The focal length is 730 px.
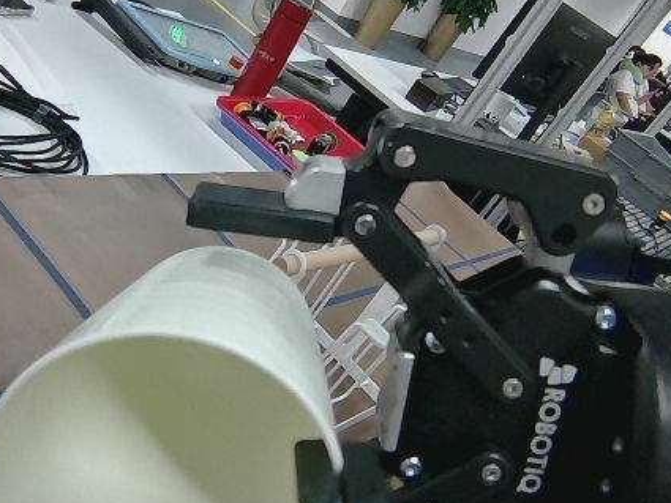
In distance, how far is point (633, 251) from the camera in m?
0.265

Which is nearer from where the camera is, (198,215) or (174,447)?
(198,215)

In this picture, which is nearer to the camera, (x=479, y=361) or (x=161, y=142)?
(x=479, y=361)

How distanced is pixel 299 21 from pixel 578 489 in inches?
48.56

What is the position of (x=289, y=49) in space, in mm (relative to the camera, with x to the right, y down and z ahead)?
(-86, -378, 1355)

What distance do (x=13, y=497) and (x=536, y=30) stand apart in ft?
4.059

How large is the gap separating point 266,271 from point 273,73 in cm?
121.4

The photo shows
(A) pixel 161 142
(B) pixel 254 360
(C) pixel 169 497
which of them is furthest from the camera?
(A) pixel 161 142

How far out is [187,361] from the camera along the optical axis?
0.204 metres

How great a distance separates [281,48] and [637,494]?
1257 mm

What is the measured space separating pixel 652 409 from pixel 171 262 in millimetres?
128

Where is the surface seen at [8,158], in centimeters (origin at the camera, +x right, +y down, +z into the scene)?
(-37.5, -10.7, 81.7)

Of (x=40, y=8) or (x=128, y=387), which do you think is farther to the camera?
(x=40, y=8)

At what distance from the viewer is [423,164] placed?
0.581 feet

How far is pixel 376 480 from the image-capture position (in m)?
0.142

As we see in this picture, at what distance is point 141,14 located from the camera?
139.8cm

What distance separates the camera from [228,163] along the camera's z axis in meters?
1.160

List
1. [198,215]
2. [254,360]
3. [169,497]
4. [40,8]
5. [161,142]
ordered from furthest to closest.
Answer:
1. [40,8]
2. [161,142]
3. [169,497]
4. [198,215]
5. [254,360]

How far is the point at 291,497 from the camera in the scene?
19.8 cm

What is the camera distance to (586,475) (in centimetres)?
19.6

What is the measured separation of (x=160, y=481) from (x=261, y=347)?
0.222ft

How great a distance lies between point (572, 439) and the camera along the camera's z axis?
0.197 metres

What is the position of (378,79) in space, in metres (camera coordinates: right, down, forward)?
(0.130, -0.528, 2.239)
